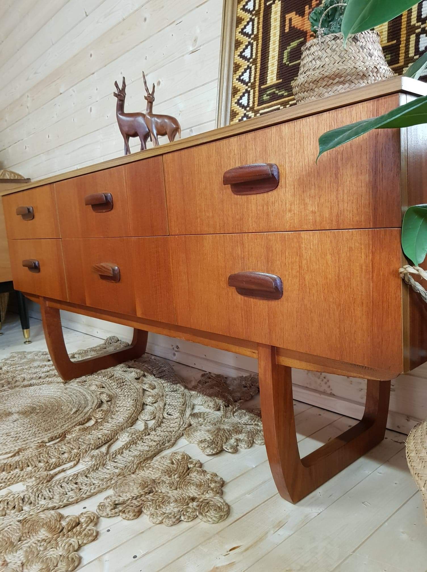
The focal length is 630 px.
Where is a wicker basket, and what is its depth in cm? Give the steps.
Location: (339, 65)
Endpoints: (292, 84), (381, 50)
Size in the image = √((381 - 292)² + (84 - 50)²) = 95 px
Real size ≈ 17.2 cm
Distance from the camera = focal length × real size / size in the image = 630 × 17.2 / 95 = 114.1 cm
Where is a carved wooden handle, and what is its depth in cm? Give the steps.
Location: (257, 285)
Endpoints: (228, 279), (282, 289)
Size in the image = √((282 - 228)² + (289 - 279)²) = 55 px
Real size ≈ 9.2 cm
Distance from the camera = focal length × real size / size in the image = 630 × 9.2 / 55 = 105.4 cm
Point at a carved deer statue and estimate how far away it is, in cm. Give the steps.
Location: (130, 121)
Endpoints: (115, 81), (141, 150)
Size in the image = √((141 - 115)² + (150 - 81)²) = 74 px
Real size ≈ 19.2 cm
Distance from the camera = focal length × real size / size in the image = 630 × 19.2 / 74 = 163.5 cm
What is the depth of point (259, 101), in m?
1.531
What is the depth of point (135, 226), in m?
1.290
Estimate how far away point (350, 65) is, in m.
1.121
